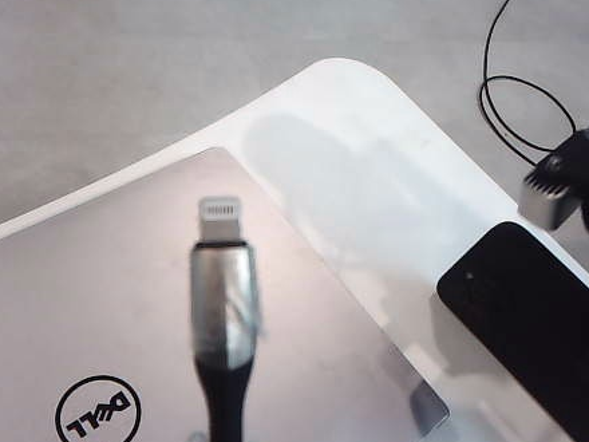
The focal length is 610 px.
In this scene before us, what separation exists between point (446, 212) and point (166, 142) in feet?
3.078

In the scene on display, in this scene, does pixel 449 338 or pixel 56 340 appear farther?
pixel 449 338

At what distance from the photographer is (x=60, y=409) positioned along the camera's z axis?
0.965ft

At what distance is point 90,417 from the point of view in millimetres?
296

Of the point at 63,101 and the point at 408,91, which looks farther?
the point at 408,91

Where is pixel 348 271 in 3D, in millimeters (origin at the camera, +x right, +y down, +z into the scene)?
(37, 34, 415)

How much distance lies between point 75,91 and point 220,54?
0.376 meters

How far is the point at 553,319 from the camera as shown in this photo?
0.393m

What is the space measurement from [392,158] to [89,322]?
27.3 centimetres

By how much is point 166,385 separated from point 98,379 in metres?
0.034

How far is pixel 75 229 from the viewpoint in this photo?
1.149 feet

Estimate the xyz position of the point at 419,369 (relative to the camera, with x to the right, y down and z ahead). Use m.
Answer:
(0.079, 0.094, 0.387)

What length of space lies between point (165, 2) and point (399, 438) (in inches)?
57.48

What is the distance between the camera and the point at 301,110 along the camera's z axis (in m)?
0.490

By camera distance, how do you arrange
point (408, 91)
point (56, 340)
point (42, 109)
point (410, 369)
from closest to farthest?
point (56, 340) → point (410, 369) → point (42, 109) → point (408, 91)

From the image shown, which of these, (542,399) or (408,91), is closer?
(542,399)

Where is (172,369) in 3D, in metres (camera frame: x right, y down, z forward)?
(-0.065, 0.079, 0.321)

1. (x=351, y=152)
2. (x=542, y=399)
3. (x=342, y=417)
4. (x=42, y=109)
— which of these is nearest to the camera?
(x=342, y=417)

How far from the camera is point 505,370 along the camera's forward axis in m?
0.405

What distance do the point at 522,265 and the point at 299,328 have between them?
16.0 centimetres

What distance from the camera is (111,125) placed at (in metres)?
1.295

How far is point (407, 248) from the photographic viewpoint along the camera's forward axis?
441 mm

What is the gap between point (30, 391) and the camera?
29.4 cm
